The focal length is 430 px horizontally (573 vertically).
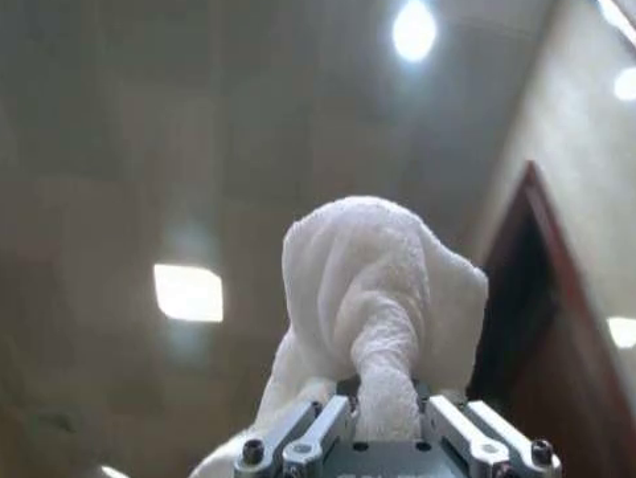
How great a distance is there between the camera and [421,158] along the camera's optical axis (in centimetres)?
129.5

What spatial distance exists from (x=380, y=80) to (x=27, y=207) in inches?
43.75

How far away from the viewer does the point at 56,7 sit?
1086 mm

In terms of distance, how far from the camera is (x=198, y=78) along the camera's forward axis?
1173 millimetres

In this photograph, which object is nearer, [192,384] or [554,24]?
[554,24]

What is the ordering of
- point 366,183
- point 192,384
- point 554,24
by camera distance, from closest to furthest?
point 554,24 → point 366,183 → point 192,384

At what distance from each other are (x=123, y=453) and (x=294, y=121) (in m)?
1.68

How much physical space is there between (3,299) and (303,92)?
4.076 feet

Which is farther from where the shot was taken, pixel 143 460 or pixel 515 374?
pixel 143 460

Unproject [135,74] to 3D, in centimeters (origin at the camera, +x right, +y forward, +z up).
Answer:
(-46.5, 116.8, 31.8)

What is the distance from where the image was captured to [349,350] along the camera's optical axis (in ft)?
0.62

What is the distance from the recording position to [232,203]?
4.559 feet

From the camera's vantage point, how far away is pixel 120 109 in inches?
48.09

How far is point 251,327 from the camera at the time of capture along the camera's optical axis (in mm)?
1711

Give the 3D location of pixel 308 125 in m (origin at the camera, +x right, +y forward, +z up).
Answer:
(-0.019, 1.241, 0.244)

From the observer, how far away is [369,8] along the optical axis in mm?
1069

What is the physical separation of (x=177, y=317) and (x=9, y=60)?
79.6cm

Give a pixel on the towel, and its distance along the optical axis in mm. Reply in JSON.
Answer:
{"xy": [374, 311], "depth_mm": 186}
